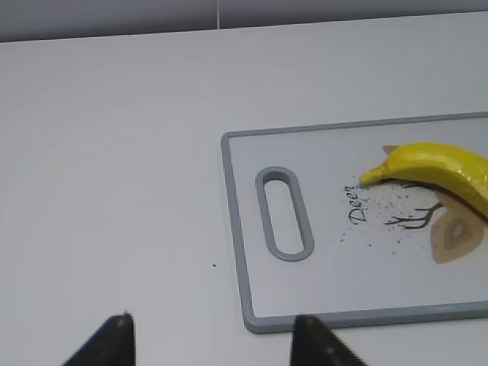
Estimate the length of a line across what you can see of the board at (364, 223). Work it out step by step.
Actual size ≈ 20.5 cm
Edges: (232, 233), (476, 215)
Apparent size = sqrt((476 - 232)^2 + (233 - 215)^2) = 245 px
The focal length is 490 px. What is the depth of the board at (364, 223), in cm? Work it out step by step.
Depth = focal length * actual size / apparent size = 490 * 20.5 / 245 = 41.0 cm
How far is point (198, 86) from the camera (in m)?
0.57
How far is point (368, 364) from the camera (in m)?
0.34
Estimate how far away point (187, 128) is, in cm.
52.0
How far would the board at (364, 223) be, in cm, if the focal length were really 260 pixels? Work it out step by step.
Depth = focal length * actual size / apparent size = 260 * 20.5 / 245 = 21.8 cm
